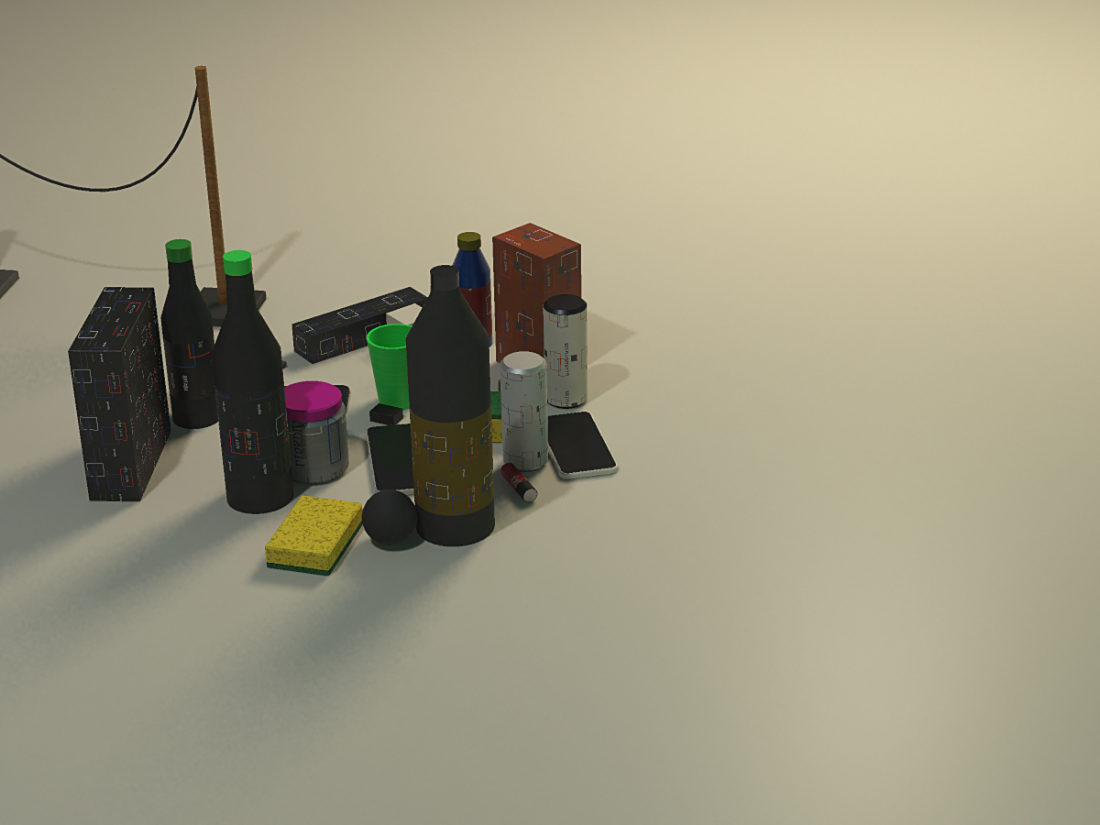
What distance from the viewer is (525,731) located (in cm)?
194.5

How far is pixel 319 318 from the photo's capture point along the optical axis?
2.65m

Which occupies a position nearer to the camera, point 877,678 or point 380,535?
point 877,678

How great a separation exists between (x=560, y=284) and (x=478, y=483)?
0.39 m

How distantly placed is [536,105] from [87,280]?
920mm

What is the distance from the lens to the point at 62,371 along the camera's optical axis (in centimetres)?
261.4

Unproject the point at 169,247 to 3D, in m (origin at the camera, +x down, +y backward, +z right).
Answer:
(-0.193, -2.385, -0.444)

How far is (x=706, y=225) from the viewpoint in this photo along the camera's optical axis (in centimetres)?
299.1

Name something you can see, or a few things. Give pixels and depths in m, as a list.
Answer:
- battery (519, 482): 2.320 m
- can (566, 350): 2.465 m

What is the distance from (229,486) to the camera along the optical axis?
229.9 centimetres

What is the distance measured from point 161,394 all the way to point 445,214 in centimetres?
74.2

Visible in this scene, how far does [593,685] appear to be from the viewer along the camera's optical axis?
2.01m

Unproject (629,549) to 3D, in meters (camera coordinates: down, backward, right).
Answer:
(0.149, -2.225, 0.086)

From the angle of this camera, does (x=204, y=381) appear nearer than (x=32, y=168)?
Yes

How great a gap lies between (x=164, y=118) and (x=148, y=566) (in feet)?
4.56

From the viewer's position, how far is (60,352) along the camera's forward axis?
266.2 centimetres

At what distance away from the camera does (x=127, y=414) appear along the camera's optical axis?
7.459ft
